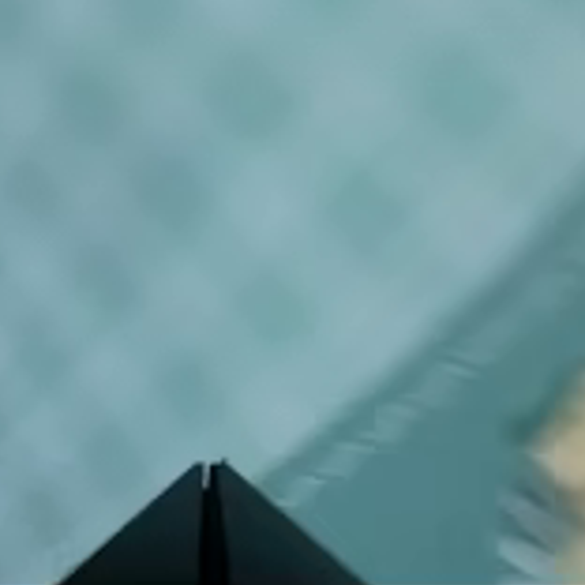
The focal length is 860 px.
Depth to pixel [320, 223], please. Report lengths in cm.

48.1

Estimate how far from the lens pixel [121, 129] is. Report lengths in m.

0.535

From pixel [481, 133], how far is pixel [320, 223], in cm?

9.5

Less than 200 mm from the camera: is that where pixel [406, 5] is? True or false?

False

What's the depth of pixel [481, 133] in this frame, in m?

0.451

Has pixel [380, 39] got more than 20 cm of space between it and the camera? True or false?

True

